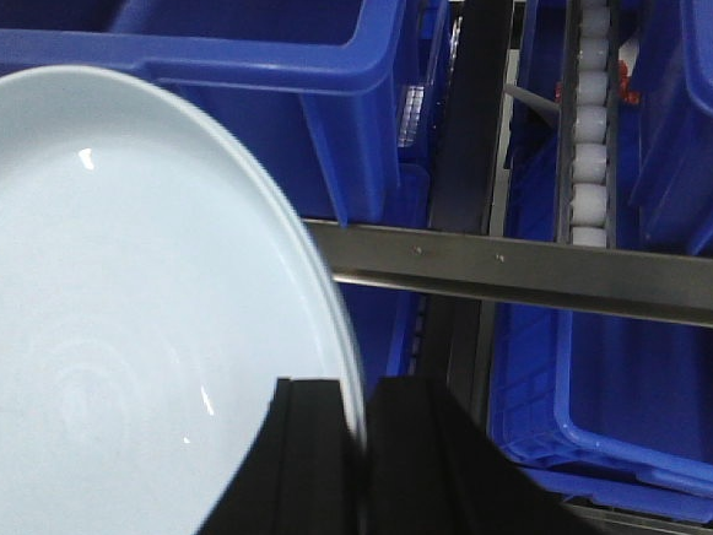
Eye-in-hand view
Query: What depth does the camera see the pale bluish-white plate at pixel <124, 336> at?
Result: About 15.3 centimetres.
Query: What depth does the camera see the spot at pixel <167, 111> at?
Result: About 13.6 centimetres.
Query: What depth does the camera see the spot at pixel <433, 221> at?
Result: About 42.6 centimetres.
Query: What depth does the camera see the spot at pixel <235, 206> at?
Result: About 14.2 centimetres.
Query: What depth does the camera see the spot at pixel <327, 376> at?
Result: About 13.0 centimetres.
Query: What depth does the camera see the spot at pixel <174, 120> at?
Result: About 13.7 centimetres.
